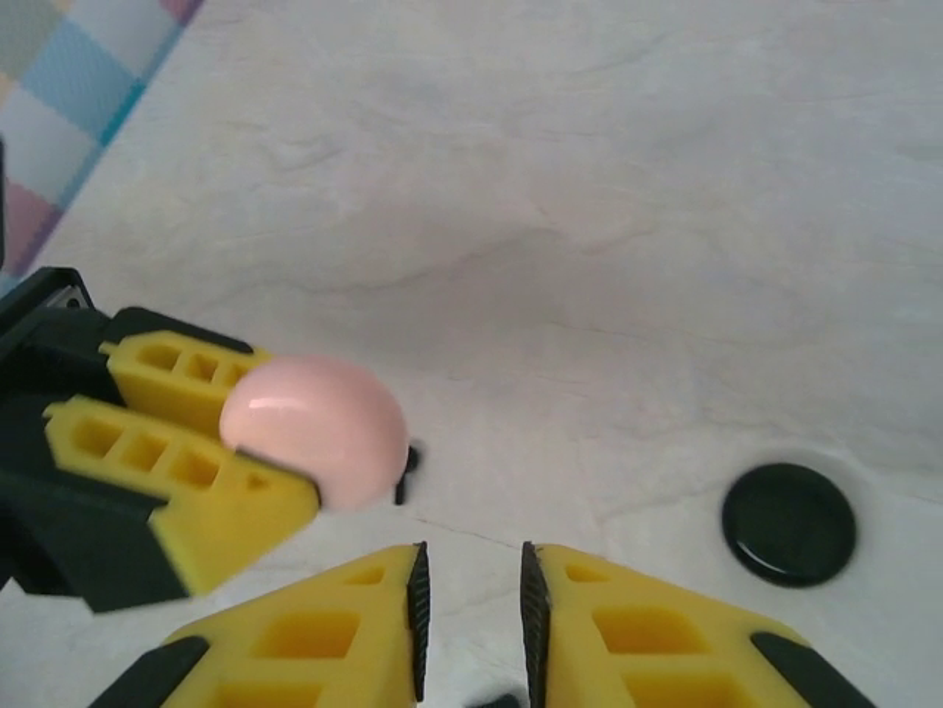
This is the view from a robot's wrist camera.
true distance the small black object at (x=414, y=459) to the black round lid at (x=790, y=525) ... 18cm
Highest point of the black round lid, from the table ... 2cm
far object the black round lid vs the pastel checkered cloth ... the pastel checkered cloth
